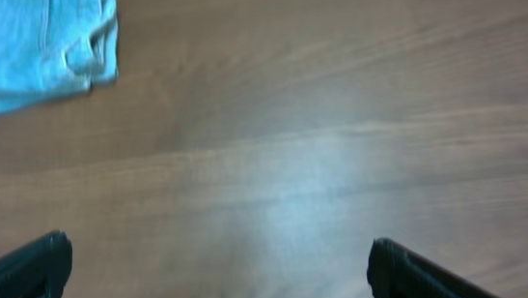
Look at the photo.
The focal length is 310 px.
To grasp the denim, the jaws have to slide left.
Along the gripper's pointing direction, the denim lies ahead of the fingertips by 35.5 centimeters.
